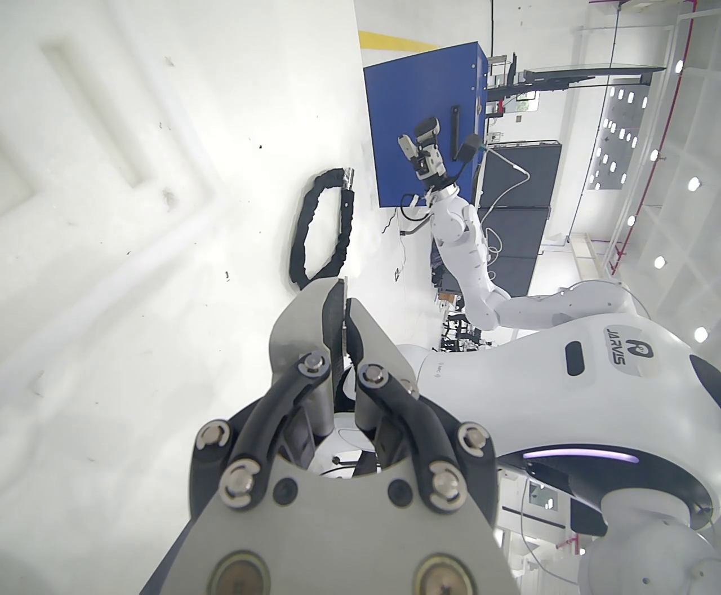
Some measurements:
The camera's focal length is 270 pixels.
Measured from the camera, the closer of the surface at [575, 32] and the surface at [288, 146] is the surface at [288, 146].
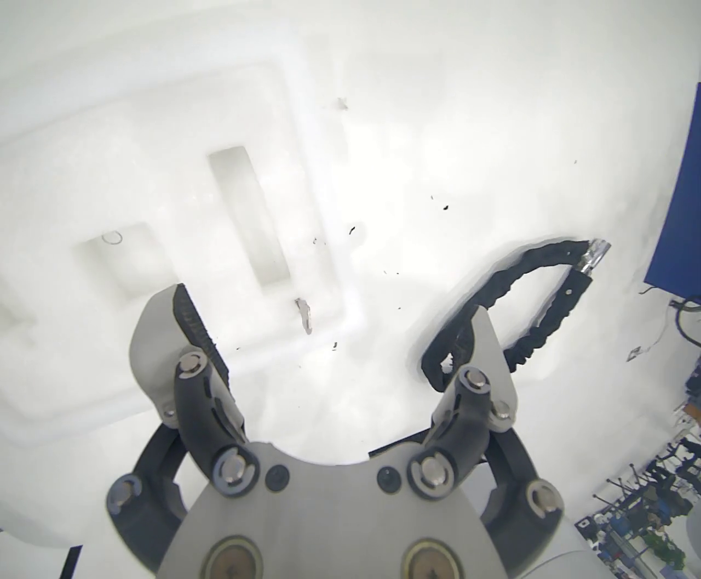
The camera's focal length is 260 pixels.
Measured from the camera, the closer of the tray seen at [165, 119] and the lock seen at [547, 320] is the tray.
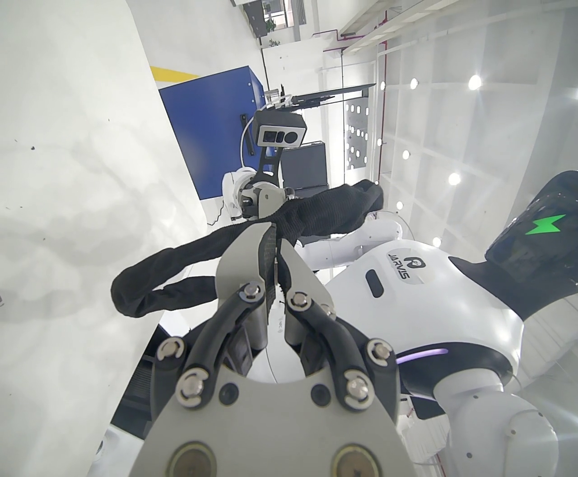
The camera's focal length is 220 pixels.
Measured from the camera, the closer of the black sock seen at [325, 213] and the surface at [350, 56] is the black sock seen at [325, 213].
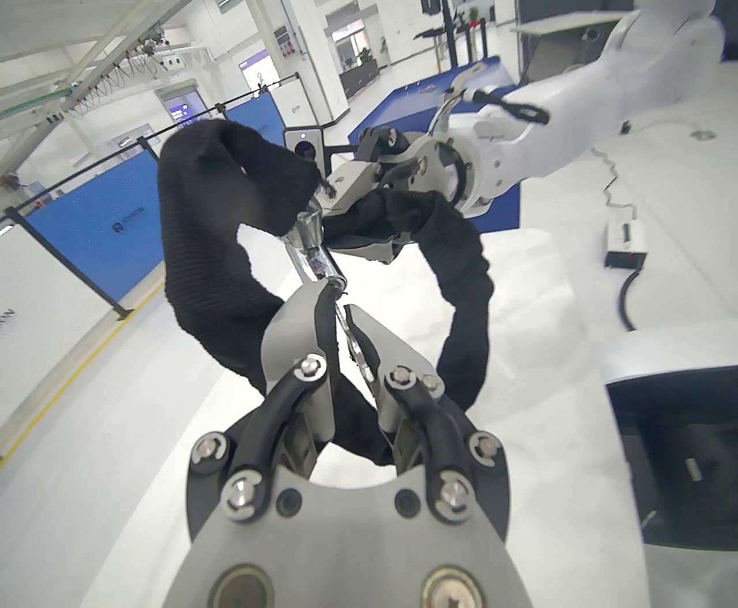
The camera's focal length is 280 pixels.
Measured from the camera, the closer of the shiny lock cylinder seen at [312, 241] and the black fabric sleeve seen at [202, 241] is the black fabric sleeve.
